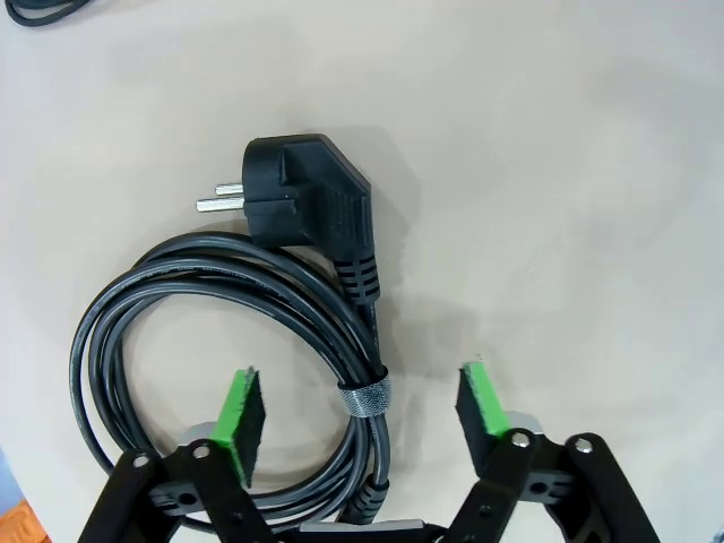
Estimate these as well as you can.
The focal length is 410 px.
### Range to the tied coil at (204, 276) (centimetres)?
14.8 cm

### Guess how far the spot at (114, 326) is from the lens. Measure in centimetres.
15.9 cm

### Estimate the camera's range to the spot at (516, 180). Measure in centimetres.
14.1 cm

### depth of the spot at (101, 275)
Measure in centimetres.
16.2 cm

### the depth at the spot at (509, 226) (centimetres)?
14.6 cm

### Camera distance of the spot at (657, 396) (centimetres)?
16.3 cm

